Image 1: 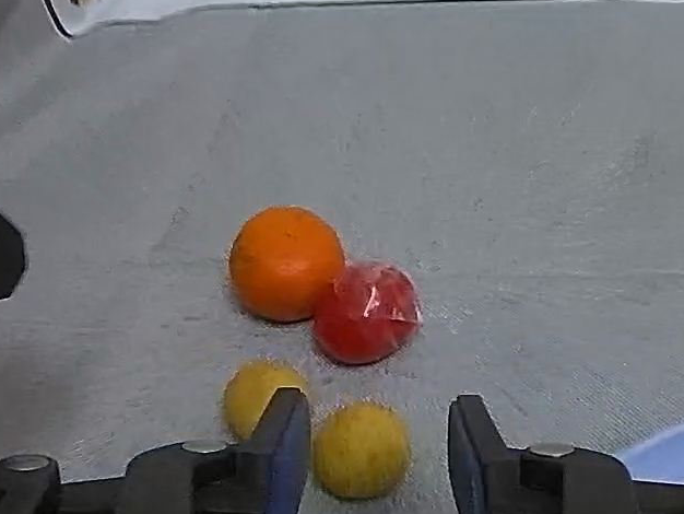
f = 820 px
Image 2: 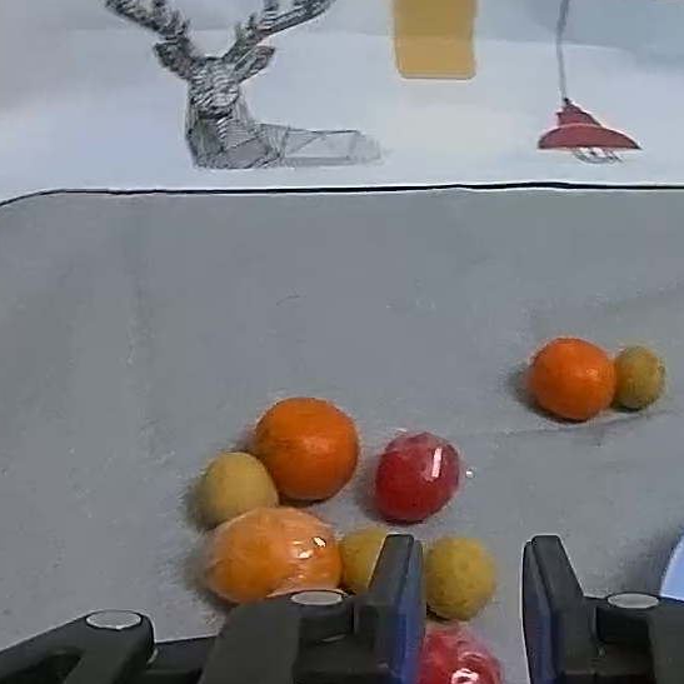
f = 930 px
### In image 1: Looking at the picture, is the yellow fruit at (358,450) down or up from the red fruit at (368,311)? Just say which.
down

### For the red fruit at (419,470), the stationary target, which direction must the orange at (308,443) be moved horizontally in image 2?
right

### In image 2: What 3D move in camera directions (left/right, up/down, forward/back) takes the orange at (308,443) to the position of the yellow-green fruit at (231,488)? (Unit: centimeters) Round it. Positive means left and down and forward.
(2, 1, -2)

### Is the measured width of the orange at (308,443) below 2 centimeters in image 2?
no

